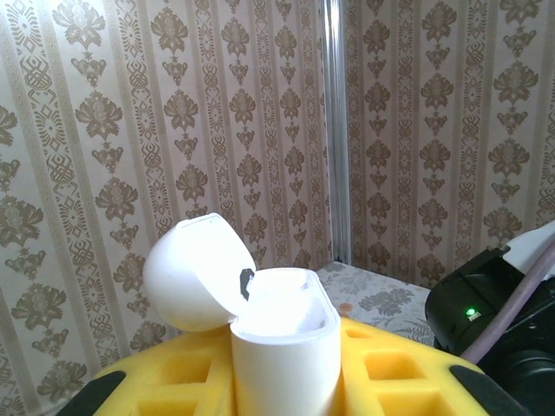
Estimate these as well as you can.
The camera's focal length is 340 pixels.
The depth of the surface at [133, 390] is 6 centimeters.
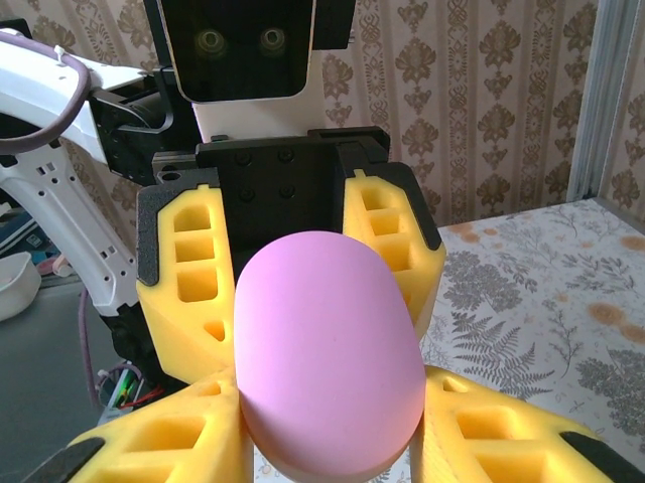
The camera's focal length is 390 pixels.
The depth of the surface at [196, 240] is 12 centimeters.
